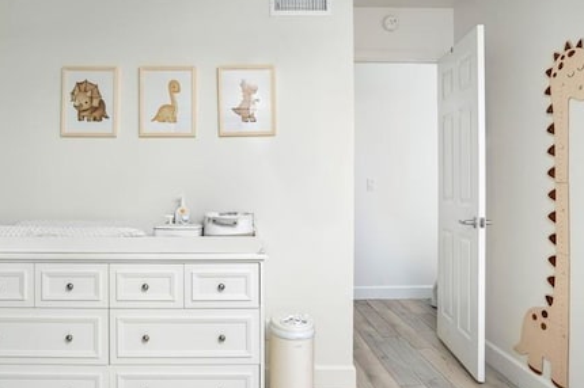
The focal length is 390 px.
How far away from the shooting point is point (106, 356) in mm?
1828

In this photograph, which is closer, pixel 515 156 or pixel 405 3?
pixel 515 156

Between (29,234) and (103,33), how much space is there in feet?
4.10

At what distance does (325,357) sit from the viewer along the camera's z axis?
7.99ft

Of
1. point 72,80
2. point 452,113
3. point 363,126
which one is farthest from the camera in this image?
point 363,126

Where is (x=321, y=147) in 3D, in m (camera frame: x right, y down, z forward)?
(0.17, -0.29, 2.39)

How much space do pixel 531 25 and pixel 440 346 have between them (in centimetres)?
227

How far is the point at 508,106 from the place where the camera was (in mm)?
2646

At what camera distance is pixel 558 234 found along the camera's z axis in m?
2.24

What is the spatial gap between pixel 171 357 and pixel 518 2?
2.88 meters

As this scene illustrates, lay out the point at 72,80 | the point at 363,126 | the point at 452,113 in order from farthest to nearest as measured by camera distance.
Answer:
the point at 363,126 > the point at 452,113 > the point at 72,80

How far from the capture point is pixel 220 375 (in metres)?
1.89

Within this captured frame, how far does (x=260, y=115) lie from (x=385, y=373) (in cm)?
183

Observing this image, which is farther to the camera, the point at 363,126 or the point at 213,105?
the point at 363,126

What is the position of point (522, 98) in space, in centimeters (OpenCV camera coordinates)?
(140, -59, 253)

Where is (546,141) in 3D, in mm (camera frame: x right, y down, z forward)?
(1413, -298, 2331)

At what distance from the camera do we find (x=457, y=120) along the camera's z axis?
2.81 metres

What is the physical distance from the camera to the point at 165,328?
1858 mm

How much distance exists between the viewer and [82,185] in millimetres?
2264

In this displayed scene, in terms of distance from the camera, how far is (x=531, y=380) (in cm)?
241

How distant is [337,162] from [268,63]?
28.8 inches

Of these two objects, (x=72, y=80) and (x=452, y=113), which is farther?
(x=452, y=113)

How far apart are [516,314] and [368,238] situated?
1.77 metres
